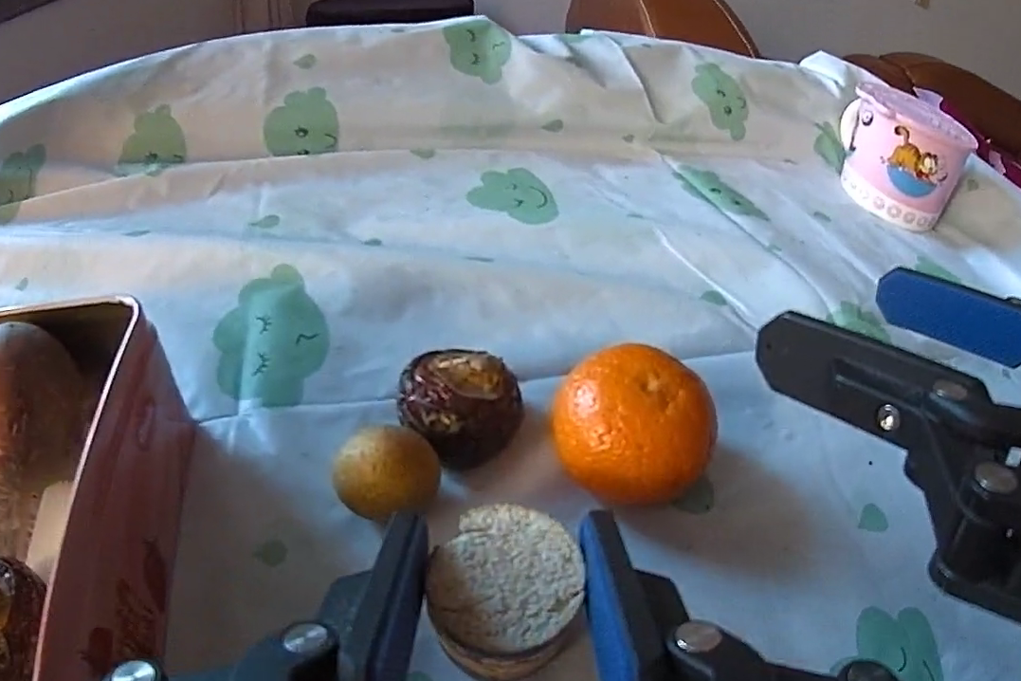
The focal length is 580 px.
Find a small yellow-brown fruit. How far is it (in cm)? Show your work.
Position in the image: (387, 470)
Edge pixels: (332, 474), (441, 474)
Span in the image = 441 - 332 = 109 px
Actual span ≈ 2.7 cm
Depth = focal length · actual span / span in the image = 580 · 2.7 / 109 = 14.4 cm
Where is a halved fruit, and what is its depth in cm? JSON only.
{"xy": [505, 601], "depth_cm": 10.6}
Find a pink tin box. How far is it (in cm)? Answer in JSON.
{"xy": [150, 416], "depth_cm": 13.0}
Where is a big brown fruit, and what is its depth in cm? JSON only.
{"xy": [12, 416], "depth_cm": 11.0}
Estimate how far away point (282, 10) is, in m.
1.776
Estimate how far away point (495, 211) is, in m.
0.271
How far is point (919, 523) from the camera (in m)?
0.156
